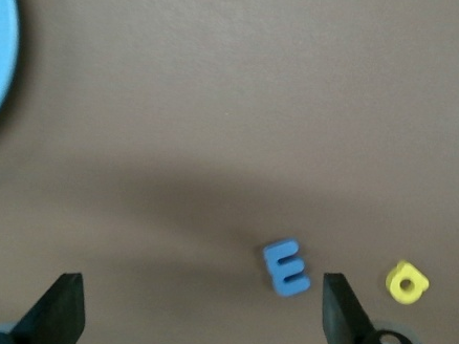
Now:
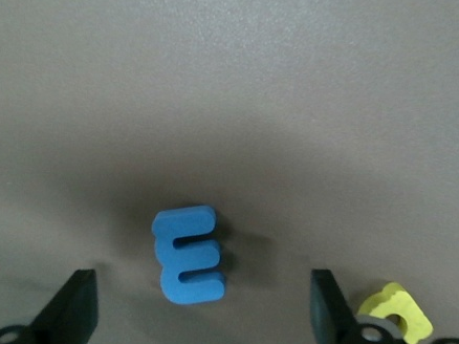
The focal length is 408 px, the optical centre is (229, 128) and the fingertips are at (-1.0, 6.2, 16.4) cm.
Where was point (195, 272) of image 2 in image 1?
[292, 276]
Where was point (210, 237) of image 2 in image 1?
[296, 255]
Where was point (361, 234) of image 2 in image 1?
[378, 236]
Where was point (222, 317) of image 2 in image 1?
[311, 299]
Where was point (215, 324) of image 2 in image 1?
[307, 304]
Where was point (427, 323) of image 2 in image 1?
[425, 280]
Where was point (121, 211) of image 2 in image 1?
[245, 249]
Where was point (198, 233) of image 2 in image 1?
[290, 254]
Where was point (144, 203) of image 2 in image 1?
[258, 241]
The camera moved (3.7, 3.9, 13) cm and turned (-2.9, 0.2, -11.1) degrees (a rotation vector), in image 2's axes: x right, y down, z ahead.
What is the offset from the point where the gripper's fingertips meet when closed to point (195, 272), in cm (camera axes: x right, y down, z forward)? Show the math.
Match in image 1: (292, 276)
Lens distortion: small
With the camera's turn undone = (292, 276) rotated by (2.9, -0.2, 11.1) degrees = (262, 262)
Shift in x = 262 − 195 = 67 px
Pixels from centre = 262 − 229 = 33 px
Depth = (focal length × move right − pixels from centre × move ahead) ÷ shift = (408 × 3.7 − 33 × 13) ÷ 67 = (1509.6 − 429) ÷ 67 = 1080.6 ÷ 67 = 16.1 cm
Right of the camera = (x − centre x) × depth ÷ focal length = (195 − 229) × 16.1 ÷ 408 = -1.3 cm
Down from the camera = (y − centre y) × depth ÷ focal length = (272 − 128) × 16.1 ÷ 408 = 5.7 cm
From the fingertips = (right, down, depth) − fingertips = (-1.3, 5.7, 16.1) − (-1.0, 6.2, 16.4) = (-0.3, -0.5, -0.3) cm
Between the fingers? yes
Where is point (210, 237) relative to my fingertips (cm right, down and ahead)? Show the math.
Match in image 1: (296, 255)
Lens distortion: small
With the camera's turn undone = (296, 255) rotated by (2.9, -0.2, 11.1) degrees = (270, 243)
Shift in x = 270 − 210 = 60 px
Pixels from centre = 270 − 229 = 41 px
Depth = (focal length × move right − pixels from centre × move ahead) ÷ shift = (408 × 3.7 − 41 × 13) ÷ 60 = (1509.6 − 533) ÷ 60 = 976.6 ÷ 60 = 16.3 cm
Right of the camera = (x − centre x) × depth ÷ focal length = (210 − 229) × 16.3 ÷ 408 = -0.8 cm
Down from the camera = (y − centre y) × depth ÷ focal length = (237 − 128) × 16.3 ÷ 408 = 4.4 cm
From the fingertips = (right, down, depth) − fingertips = (-0.8, 4.4, 16.3) − (-1.0, 6.2, 16.4) = (0.2, -1.8, -0.1) cm
Between the fingers? no
